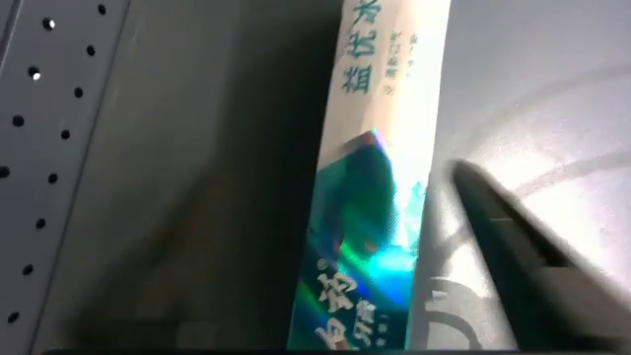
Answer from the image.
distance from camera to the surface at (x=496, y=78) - 154 millimetres
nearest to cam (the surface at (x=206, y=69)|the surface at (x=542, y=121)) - The surface at (x=542, y=121)
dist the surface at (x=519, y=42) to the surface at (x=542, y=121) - 39 millimetres
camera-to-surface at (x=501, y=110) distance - 152 millimetres
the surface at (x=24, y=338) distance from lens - 180 millimetres
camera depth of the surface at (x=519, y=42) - 153 millimetres
